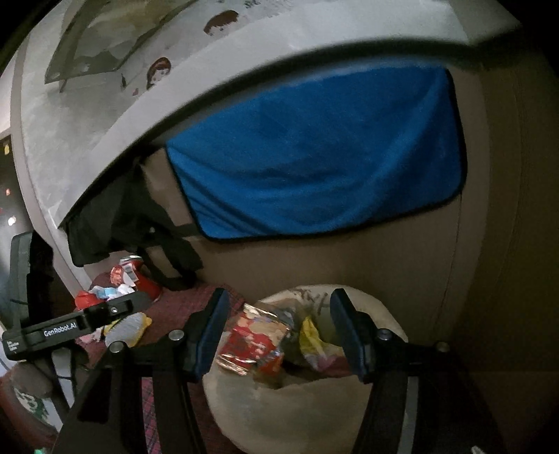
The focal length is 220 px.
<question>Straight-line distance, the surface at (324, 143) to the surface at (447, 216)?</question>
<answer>17.3 cm</answer>
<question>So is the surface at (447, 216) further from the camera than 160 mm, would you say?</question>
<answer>Yes</answer>
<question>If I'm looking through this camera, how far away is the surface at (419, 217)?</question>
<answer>21.4 cm</answer>
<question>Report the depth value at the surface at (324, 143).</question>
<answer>19.6 cm</answer>
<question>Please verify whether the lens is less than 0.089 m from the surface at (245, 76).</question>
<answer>No</answer>
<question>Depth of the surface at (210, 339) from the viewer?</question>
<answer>8.4 cm</answer>
